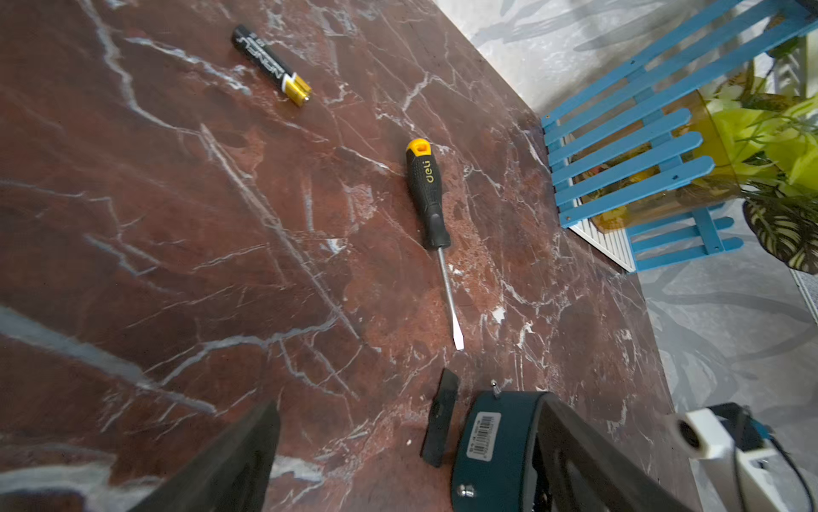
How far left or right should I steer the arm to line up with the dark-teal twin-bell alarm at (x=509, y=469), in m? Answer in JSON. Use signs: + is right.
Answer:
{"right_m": 0.059}
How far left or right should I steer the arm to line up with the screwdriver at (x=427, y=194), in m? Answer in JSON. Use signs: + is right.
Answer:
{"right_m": 0.017}
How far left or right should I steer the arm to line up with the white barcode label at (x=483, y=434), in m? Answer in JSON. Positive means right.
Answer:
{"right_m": 0.050}
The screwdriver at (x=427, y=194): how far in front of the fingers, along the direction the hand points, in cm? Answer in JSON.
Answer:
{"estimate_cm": 16.4}
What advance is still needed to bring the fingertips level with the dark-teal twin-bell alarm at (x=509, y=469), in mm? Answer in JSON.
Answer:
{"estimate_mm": 33}
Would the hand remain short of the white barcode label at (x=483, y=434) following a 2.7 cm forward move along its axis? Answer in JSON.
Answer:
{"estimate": true}
